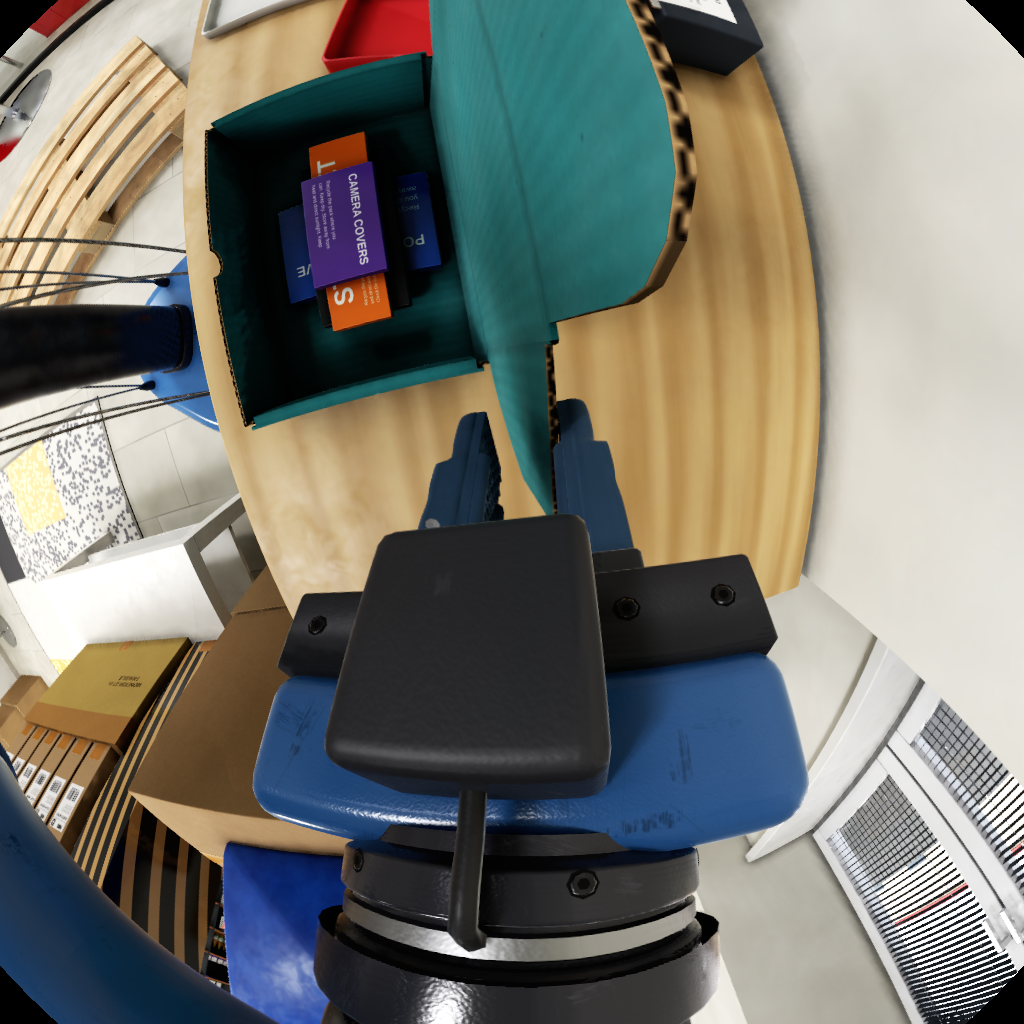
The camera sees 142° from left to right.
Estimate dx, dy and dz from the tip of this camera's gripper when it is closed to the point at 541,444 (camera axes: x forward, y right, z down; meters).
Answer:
(-0.015, 0.004, 0.006)

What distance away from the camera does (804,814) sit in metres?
0.76

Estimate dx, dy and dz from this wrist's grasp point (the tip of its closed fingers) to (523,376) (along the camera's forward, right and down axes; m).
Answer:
(-0.011, -0.002, -0.020)

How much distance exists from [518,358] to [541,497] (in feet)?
0.18

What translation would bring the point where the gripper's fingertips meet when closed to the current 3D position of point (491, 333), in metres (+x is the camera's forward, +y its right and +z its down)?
(0.049, -0.017, -0.066)

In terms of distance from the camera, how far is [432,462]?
34.6 cm

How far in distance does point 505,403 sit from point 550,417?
0.315ft

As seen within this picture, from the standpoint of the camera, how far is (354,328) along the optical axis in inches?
11.54

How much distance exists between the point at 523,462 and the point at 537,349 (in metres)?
0.08

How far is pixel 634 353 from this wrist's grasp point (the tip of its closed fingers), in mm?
228

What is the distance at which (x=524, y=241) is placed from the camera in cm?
9.5

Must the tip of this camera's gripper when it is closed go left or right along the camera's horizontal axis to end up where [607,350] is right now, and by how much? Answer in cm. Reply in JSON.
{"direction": "right", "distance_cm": 7.5}

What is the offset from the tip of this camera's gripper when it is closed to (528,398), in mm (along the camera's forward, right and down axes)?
(-11, 0, -12)

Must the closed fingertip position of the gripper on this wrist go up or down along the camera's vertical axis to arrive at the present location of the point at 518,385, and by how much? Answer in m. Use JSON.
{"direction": "up", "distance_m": 0.022}

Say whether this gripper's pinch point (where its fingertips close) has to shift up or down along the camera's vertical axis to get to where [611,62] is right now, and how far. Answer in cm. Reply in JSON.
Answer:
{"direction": "up", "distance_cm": 2.8}

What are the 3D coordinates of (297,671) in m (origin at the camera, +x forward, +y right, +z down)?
(0.070, -0.043, 0.032)

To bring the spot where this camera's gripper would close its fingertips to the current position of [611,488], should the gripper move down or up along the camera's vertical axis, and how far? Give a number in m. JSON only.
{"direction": "down", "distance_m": 0.023}

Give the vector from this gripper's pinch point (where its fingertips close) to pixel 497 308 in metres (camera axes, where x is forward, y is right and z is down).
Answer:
(0.010, -0.012, -0.060)

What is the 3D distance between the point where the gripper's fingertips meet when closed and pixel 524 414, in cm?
1.1

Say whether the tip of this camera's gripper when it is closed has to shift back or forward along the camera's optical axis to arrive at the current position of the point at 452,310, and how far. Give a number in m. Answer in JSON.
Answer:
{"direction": "forward", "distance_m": 0.143}
